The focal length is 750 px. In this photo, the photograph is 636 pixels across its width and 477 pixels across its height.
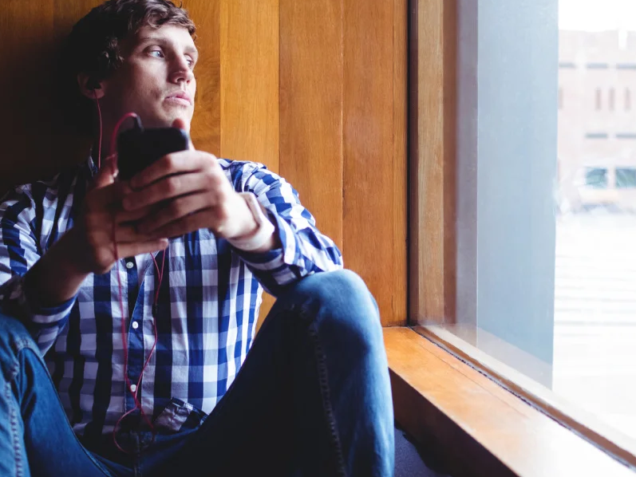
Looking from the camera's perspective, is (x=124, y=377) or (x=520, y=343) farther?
(x=520, y=343)

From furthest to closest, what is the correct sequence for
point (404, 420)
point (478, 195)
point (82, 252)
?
1. point (478, 195)
2. point (404, 420)
3. point (82, 252)

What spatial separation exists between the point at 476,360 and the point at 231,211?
727mm

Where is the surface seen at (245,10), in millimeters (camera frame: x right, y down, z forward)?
(-149, -467, 1538)

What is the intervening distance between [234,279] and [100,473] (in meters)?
0.38

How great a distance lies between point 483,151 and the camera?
5.19 ft

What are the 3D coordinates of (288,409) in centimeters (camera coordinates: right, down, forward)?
(-4, 24, 103)

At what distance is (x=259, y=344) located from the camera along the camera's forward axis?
1.02 meters

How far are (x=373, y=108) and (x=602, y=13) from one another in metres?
0.59

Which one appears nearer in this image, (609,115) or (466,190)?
(609,115)

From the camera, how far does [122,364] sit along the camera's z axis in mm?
1187

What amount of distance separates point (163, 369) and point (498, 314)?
712 mm

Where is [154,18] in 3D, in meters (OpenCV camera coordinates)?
(-0.29, -0.39, 1.34)

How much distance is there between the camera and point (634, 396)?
1.13 m

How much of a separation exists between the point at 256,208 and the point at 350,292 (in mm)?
172

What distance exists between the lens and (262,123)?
61.7 inches

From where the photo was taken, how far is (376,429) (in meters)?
0.92

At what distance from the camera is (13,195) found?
50.0 inches

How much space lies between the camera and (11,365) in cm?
91

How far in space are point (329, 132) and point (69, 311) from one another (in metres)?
0.79

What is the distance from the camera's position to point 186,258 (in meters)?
1.24

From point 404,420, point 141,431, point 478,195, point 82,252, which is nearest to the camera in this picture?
point 82,252

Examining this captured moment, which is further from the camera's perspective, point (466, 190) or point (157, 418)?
point (466, 190)
